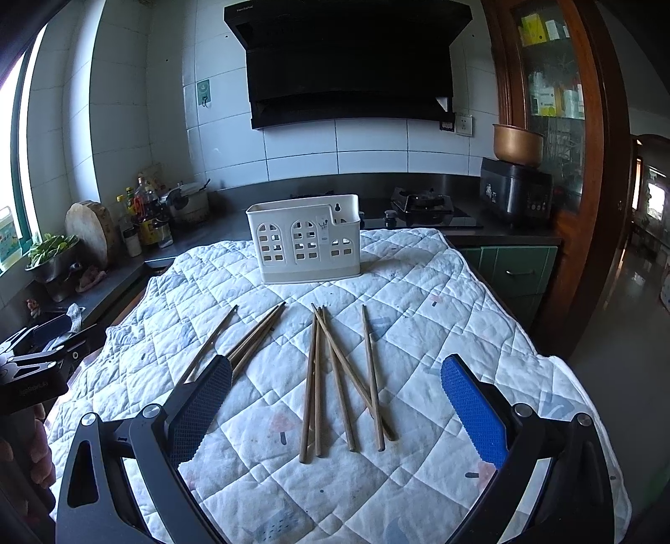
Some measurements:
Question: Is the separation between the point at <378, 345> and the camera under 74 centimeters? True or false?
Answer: true

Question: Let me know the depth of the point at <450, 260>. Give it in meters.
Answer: Close to 0.500 meters.

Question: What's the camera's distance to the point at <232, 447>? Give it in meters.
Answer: Approximately 0.207 meters.

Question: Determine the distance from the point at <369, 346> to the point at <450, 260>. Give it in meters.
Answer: ~0.298 meters

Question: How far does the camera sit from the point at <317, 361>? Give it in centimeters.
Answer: 30.3 centimeters.

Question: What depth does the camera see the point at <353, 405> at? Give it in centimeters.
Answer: About 25.2 centimeters from the camera.

